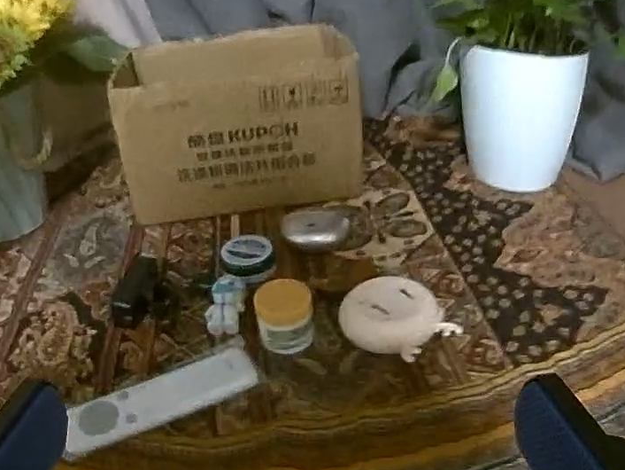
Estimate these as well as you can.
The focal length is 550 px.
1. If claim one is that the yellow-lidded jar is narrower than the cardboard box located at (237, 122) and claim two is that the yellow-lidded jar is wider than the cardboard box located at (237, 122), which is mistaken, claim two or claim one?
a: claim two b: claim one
a
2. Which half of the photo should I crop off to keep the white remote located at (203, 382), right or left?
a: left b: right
b
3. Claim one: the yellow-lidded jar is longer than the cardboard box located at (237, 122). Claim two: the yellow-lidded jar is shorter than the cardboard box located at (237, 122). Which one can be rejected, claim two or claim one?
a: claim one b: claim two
a
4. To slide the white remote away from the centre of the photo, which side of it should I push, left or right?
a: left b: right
b
